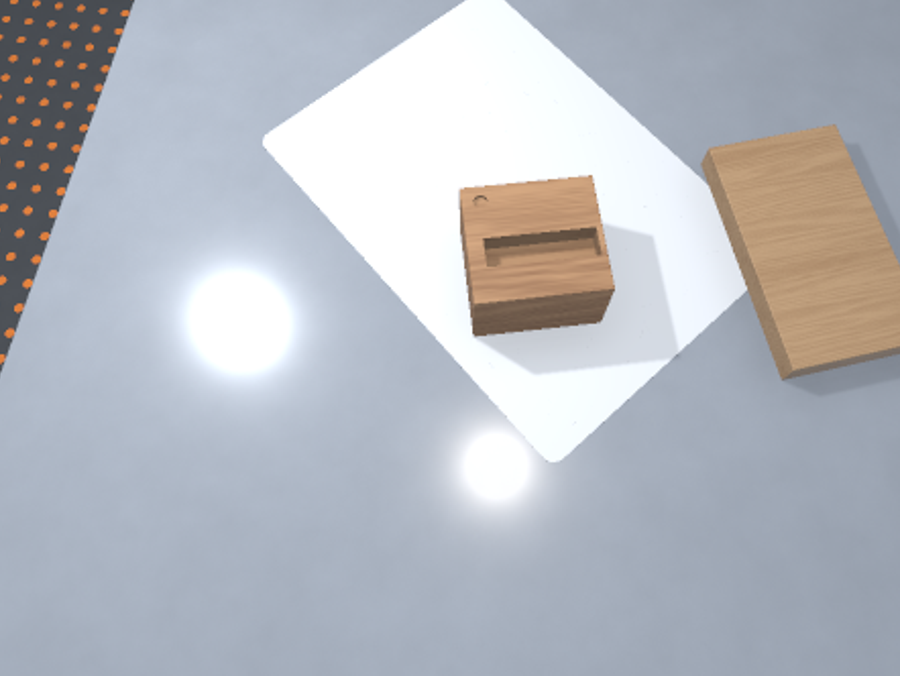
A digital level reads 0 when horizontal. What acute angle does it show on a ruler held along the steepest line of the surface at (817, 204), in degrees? 0
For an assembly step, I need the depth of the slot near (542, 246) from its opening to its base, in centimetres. 2
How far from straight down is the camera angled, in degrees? 19
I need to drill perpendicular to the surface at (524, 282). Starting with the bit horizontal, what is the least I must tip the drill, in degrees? 90
